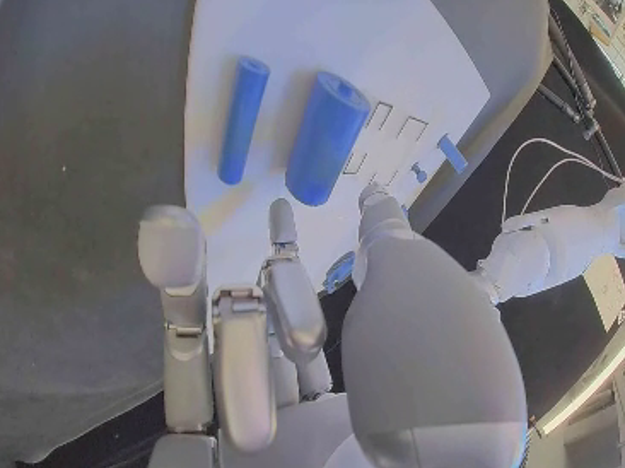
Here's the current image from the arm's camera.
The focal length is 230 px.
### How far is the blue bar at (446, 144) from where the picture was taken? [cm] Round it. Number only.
26

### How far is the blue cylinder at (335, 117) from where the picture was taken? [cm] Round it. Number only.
11

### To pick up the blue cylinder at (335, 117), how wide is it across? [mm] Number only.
30

